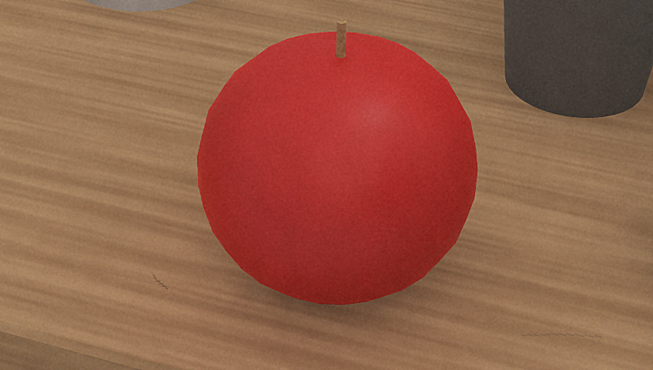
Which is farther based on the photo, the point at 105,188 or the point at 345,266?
the point at 105,188

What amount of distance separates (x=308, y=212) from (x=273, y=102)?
1.17 inches

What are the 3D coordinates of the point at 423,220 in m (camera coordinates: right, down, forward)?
(0.025, 0.009, 0.331)

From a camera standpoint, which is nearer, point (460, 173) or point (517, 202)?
point (460, 173)

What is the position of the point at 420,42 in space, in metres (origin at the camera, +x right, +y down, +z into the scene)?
(0.035, -0.054, 0.489)

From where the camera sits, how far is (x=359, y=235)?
326 mm

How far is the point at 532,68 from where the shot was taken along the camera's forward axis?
1.457 ft

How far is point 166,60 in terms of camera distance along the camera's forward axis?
0.474m

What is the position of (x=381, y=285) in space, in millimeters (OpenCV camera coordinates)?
(14, 26, 340)

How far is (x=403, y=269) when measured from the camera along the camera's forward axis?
338 millimetres

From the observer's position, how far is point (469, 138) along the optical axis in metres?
0.345

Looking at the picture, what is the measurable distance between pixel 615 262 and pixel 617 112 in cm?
8.3

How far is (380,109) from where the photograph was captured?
327 millimetres

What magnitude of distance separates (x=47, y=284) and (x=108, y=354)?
35 millimetres

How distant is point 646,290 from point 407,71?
0.329 ft

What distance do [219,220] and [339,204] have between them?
3.8 cm

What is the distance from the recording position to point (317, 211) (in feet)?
1.060

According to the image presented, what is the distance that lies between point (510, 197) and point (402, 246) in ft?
0.289

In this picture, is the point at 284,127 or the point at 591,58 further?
the point at 591,58

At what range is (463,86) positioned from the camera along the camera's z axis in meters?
0.463

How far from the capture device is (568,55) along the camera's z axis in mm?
432
